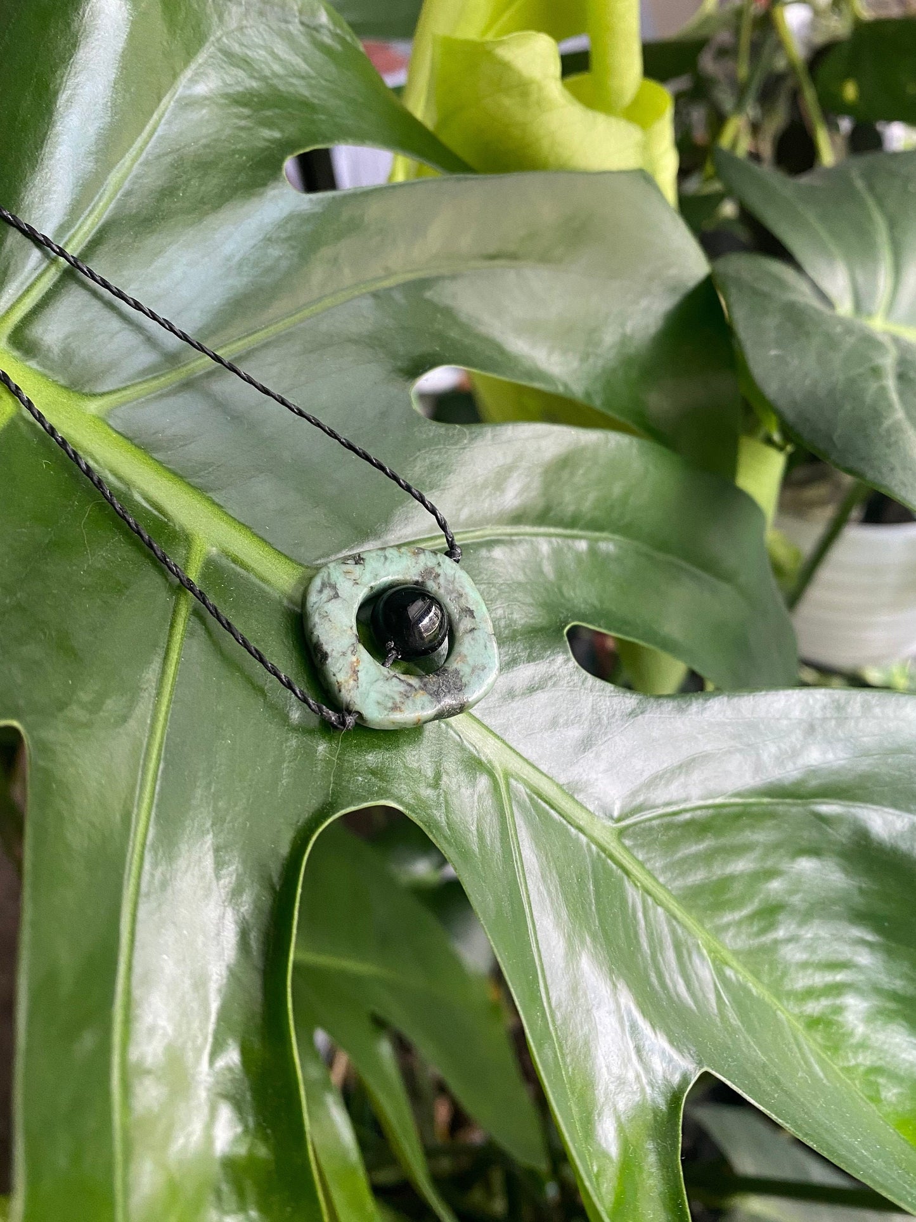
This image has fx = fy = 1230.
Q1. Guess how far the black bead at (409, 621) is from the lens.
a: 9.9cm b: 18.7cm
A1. b

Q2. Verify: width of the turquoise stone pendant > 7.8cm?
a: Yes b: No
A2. b

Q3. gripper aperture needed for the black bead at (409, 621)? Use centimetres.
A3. 1.2cm

